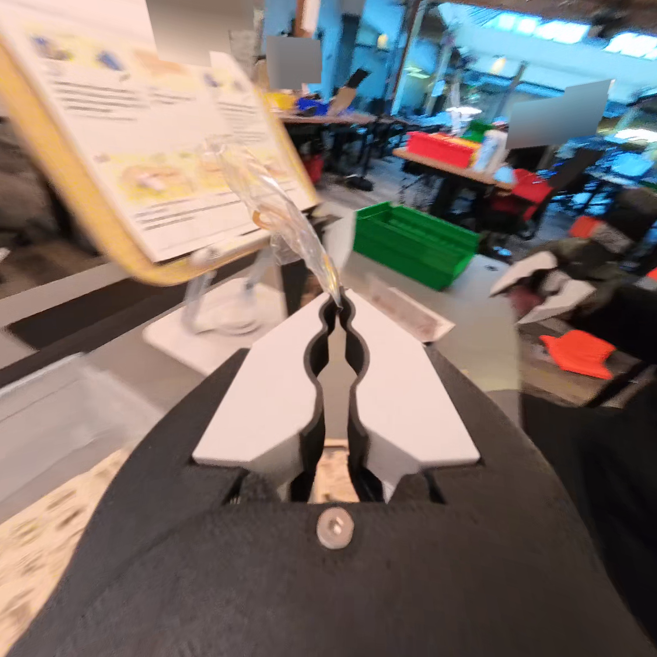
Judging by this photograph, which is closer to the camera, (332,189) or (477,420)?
(477,420)

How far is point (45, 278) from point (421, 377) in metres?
2.06

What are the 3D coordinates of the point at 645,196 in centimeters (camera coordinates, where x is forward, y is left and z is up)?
(29.5, -32.9, 13.8)

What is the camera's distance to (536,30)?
4723 mm

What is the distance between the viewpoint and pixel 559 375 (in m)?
1.66

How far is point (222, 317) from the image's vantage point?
48.9 centimetres

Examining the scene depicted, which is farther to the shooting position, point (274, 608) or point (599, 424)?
point (599, 424)

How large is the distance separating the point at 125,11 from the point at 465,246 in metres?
0.78

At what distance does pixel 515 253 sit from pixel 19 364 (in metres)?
3.79

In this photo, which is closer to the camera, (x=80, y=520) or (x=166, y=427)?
(x=166, y=427)

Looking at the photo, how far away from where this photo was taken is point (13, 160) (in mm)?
2514

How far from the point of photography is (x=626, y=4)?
13.539ft

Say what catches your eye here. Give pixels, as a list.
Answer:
- clear plastic bag (278, 213)

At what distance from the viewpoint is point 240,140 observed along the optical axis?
402mm

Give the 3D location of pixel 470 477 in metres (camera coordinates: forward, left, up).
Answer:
(0.060, -0.029, -0.030)

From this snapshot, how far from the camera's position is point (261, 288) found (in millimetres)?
584

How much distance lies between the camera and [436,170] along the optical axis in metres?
1.84

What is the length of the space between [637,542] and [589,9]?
7.53 metres
